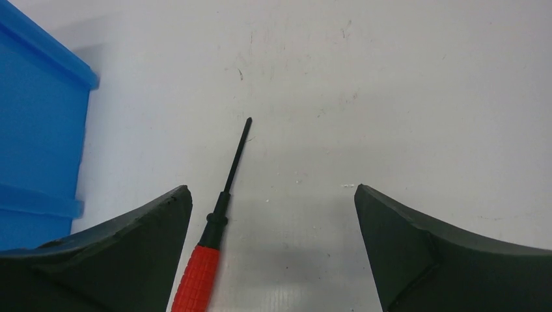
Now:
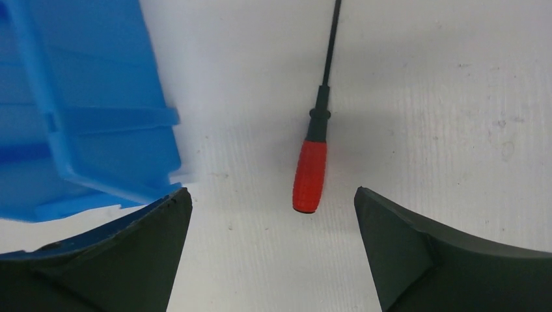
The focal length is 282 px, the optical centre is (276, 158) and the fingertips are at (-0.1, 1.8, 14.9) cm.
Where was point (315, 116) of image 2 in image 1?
[211, 220]
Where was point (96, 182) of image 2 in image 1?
out of view
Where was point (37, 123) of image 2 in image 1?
out of view
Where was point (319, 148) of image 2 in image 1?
[210, 254]
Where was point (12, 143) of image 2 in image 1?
out of view
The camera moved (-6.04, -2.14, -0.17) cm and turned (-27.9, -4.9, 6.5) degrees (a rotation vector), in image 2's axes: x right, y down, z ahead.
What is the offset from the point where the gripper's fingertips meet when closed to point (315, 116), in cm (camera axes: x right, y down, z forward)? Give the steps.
Same point in image 1: (211, 220)
Lens distortion: small
Corrected for the turn = (211, 220) rotated by (27.9, 4.9, -6.5) degrees = (235, 86)
Parallax in x = 235 − 315 = -80 px
Pixels from centre = 235 − 276 = -41 px
Depth = (focal length × move right − pixels from centre × move ahead) ÷ parallax = (282 × (-6.04) − (-41) × (-0.17)) ÷ (-80) = (-1703.28 − 6.97) ÷ (-80) = -1710.25 ÷ (-80) = 21.4 cm
Right of the camera = (x − centre x) × depth ÷ focal length = (315 − 276) × 21.4 ÷ 282 = 3.0 cm
Down from the camera = (y − centre y) × depth ÷ focal length = (116 − 158) × 21.4 ÷ 282 = -3.2 cm
Offset = (right, down, depth) − fingertips = (3.0, -3.2, 21.4) − (-0.1, 1.8, 14.9) = (3.1, -5.0, 6.5) cm
Between the fingers? no
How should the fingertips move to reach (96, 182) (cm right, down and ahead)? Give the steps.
Same point in image 1: out of view, so can't triangulate
Estimated depth ≈ 17.6 cm
Right of the camera ≈ -11.4 cm
Down from the camera ≈ 1.5 cm
Offset = (right, down, depth) − fingertips = (-11.4, 1.5, 17.6) − (-0.1, 1.8, 14.9) = (-11.3, -0.3, 2.7) cm
Between the fingers? no
